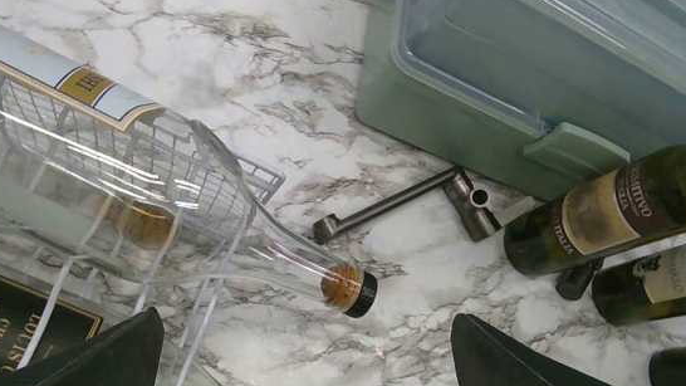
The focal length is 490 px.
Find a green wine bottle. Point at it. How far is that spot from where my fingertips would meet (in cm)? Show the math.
Where the fingertips would meet: at (305, 325), depth ≈ 14.9 cm
Green wine bottle: at (674, 282), depth ≈ 50.9 cm
Ahead = object depth - fingertip depth = 50.9 - 14.9 = 36.0 cm
Right of the fingertips ≈ 36.8 cm
Down from the fingertips ≈ 0.2 cm
Total distance = √(ahead² + right² + down²) = √(36.0² + 36.8² + 0.2²) = 51.5 cm
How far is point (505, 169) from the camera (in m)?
0.539
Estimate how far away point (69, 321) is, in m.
0.286
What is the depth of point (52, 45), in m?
0.416
